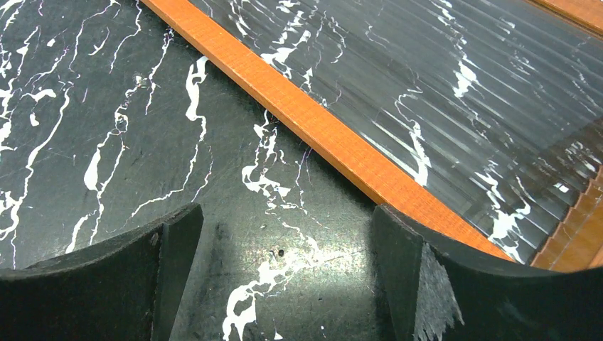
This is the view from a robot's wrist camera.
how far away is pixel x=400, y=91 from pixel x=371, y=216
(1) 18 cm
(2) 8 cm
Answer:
2
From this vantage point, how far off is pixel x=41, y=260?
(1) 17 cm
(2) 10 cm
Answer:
1
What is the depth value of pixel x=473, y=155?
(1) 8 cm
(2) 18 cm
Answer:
2
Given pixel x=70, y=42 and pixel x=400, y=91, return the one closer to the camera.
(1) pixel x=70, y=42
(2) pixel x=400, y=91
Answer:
2
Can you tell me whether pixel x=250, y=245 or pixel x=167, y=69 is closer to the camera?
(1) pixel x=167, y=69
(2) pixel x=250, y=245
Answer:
2
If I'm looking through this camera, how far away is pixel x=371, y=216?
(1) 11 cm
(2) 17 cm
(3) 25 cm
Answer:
2
